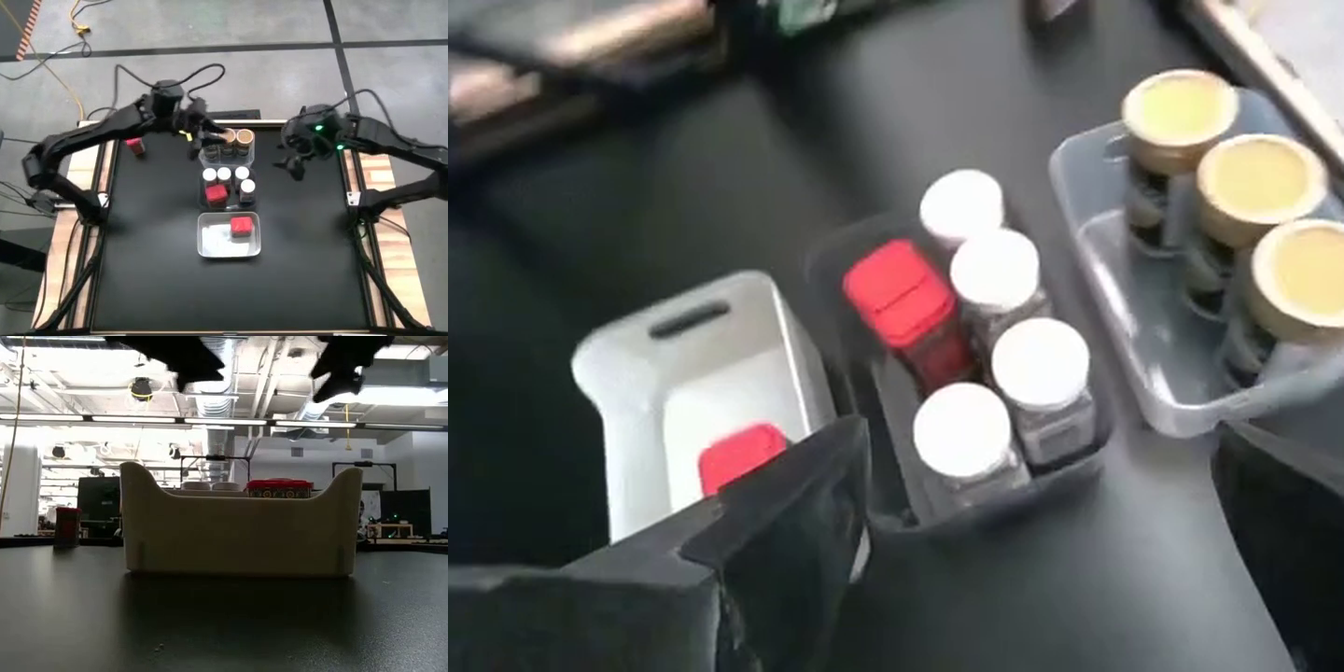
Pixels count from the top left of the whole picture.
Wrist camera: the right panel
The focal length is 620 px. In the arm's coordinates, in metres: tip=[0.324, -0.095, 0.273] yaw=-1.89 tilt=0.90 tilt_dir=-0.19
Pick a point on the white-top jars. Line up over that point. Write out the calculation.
White-top jars: at (999, 271)
Where the gripper would land: (1088, 619)
Offset right in the image: about -0.031 m
Offset up in the image: about 0.156 m
Image right, in the arm's axes = (cos(yaw), sin(yaw)) = (cos(-1.89), sin(-1.89)) = (-0.314, -0.949)
Image up, in the arm's axes = (-sin(yaw), cos(yaw)) = (0.949, -0.314)
Move = offset right * image right + offset up * image up = -0.031 * (-0.314, -0.949) + 0.156 * (0.949, -0.314) = (0.158, -0.020) m
Target = tip + move = (0.324, -0.095) + (0.158, -0.020) = (0.482, -0.115) m
Length of the move = sqrt(0.158^2 + (-0.020)^2) = 0.159 m
Lined up to begin with (within 0.02 m)? 0.159 >= 0.02, so no
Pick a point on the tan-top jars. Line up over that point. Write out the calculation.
Tan-top jars: at (1261, 185)
Where the gripper would land: (1088, 619)
Offset right in the image: about 0.108 m
Offset up in the image: about 0.189 m
Image right, in the arm's axes = (cos(yaw), sin(yaw)) = (cos(-1.89), sin(-1.89)) = (-0.314, -0.949)
Image up, in the arm's axes = (-sin(yaw), cos(yaw)) = (0.949, -0.314)
Move = offset right * image right + offset up * image up = 0.108 * (-0.314, -0.949) + 0.189 * (0.949, -0.314) = (0.145, -0.162) m
Target = tip + move = (0.324, -0.095) + (0.145, -0.162) = (0.469, -0.257) m
Length of the move = sqrt(0.145^2 + (-0.162)^2) = 0.217 m
Lined up to begin with (within 0.02 m)? 0.217 >= 0.02, so no
